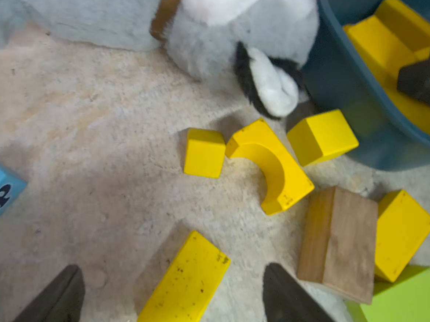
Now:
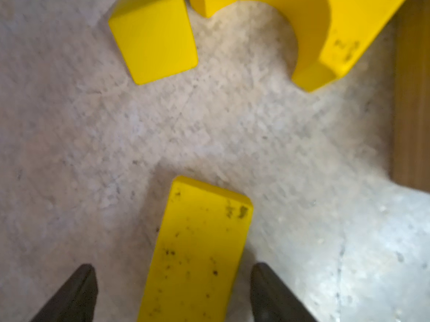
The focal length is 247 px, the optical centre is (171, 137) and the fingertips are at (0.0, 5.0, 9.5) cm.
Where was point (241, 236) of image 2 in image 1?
[221, 273]
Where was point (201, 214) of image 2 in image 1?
[203, 253]
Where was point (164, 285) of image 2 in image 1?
[170, 289]
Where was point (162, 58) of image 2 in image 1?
[204, 166]
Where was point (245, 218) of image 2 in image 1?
[226, 264]
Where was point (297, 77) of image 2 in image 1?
[263, 205]
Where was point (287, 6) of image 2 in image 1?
[267, 171]
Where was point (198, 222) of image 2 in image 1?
[200, 257]
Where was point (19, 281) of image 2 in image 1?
[57, 263]
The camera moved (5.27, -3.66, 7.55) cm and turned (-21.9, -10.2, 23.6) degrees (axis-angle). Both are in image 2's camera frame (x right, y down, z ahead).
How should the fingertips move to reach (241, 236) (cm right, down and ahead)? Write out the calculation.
In image 1: (221, 273)
Lens distortion: small
Without the rotation = (221, 273) rotated by (21.9, 10.2, -23.6) degrees = (291, 137)
Parallax in y = 137 − 236 = -99 px
Pixels from centre = 137 − 137 = 0 px
Depth = (focal length × move down − pixels from centre × move ahead) / parallax = (247 × (-3.66) − 0 × 7.55) / (-99) = (-904.02 − 0) / (-99) = -904.02 / (-99) = 9.1 cm
Right of the camera ≈ 2.6 cm
Down from the camera ≈ 3.4 cm
Offset = (right, down, depth) − fingertips = (2.6, 3.4, 9.1) − (0.0, 5.0, 9.5) = (2.6, -1.6, -0.4) cm
Would closing now pinch that exact spot? maybe
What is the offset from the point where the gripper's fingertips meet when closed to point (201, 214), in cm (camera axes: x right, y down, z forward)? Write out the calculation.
In image 1: (203, 253)
Lens distortion: small
Without the rotation = (203, 253) rotated by (21.9, 10.2, -23.6) degrees = (268, 126)
Parallax in y = 126 − 214 = -88 px
Pixels from centre = 126 − 137 = -11 px
Depth = (focal length × move down − pixels from centre × move ahead) / parallax = (247 × (-3.66) − (-11) × 7.55) / (-88) = (-904.02 − (-83.05)) / (-88) = -820.97 / (-88) = 9.3 cm
Right of the camera ≈ 1.1 cm
Down from the camera ≈ 2.7 cm
Offset = (right, down, depth) − fingertips = (1.1, 2.7, 9.3) − (0.0, 5.0, 9.5) = (1.1, -2.3, -0.2) cm
Would closing now pinch that exact spot? no
